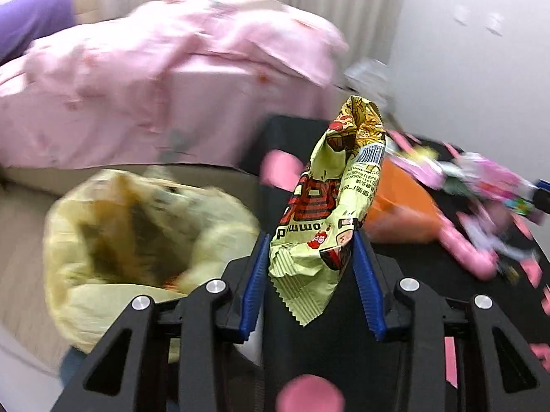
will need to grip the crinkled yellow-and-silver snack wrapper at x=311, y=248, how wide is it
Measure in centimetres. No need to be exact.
Looks like 3 centimetres.
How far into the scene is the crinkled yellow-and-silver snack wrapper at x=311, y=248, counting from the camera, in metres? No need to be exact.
Its depth is about 0.10 metres.
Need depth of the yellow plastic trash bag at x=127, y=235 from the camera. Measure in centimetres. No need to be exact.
Roughly 26 centimetres from the viewpoint.
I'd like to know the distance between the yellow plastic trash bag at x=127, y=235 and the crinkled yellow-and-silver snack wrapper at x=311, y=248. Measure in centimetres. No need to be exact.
28 centimetres
